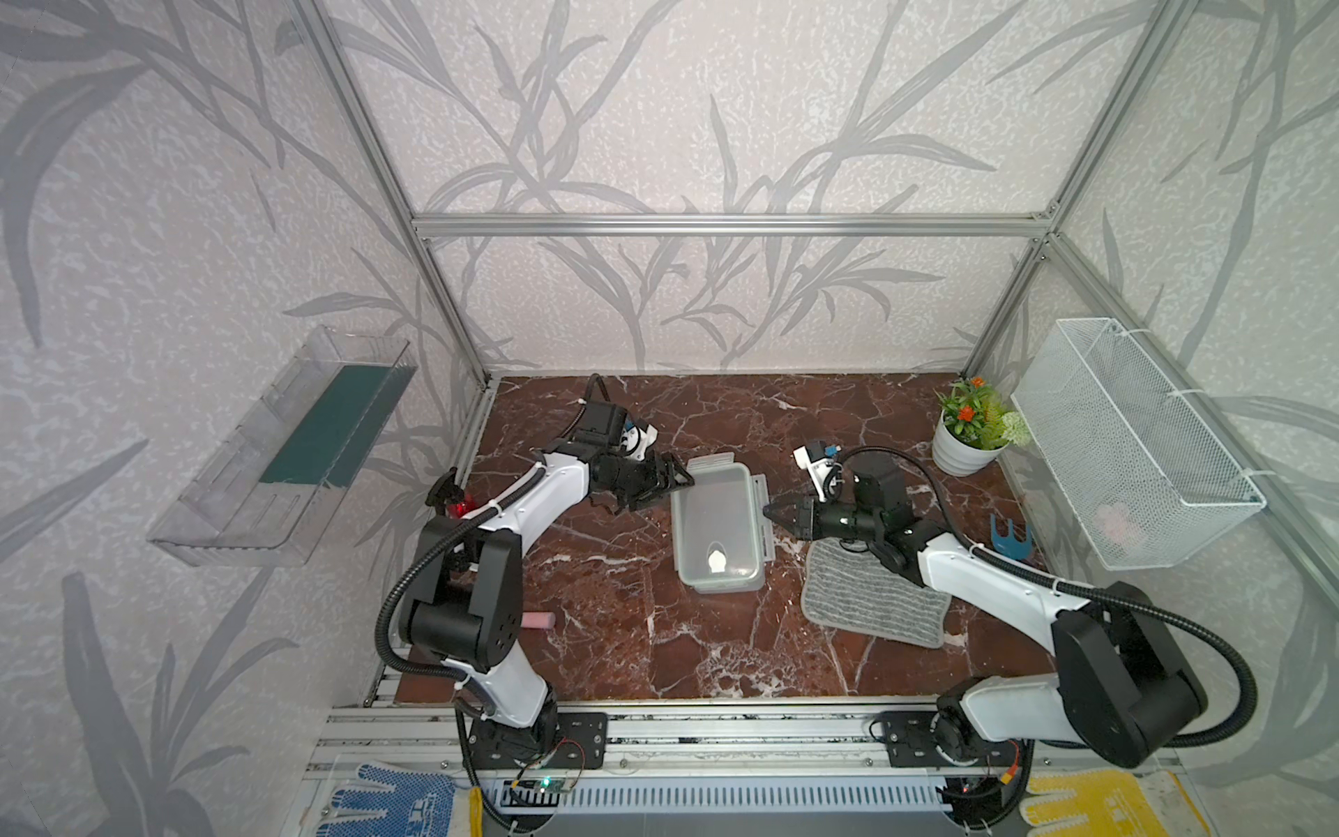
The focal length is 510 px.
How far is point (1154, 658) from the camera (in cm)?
43.7
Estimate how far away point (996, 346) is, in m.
1.16
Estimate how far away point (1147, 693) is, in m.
0.43
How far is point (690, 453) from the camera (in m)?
1.09
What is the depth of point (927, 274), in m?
1.07
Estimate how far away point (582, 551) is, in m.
0.94
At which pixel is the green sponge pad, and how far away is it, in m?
(331, 449), 0.628 m
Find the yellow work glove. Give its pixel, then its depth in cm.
(1095, 802), 69.9 cm
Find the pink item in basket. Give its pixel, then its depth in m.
(1114, 519), 0.764 m
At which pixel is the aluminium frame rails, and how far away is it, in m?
(1045, 225), 0.952 m
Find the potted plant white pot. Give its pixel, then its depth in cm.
(951, 455), 99.0 cm
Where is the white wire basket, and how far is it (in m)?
(1160, 482), 0.621 m
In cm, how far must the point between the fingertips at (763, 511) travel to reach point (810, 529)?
11.0
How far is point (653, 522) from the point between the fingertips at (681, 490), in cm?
13.1
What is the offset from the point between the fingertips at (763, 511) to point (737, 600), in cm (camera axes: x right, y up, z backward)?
-3.8, -16.5, -5.9
